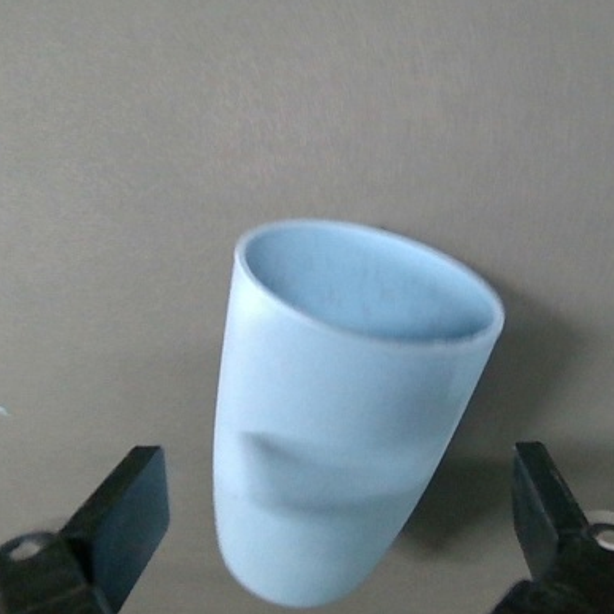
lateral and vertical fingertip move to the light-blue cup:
0.3 centimetres right, 3.5 centimetres up
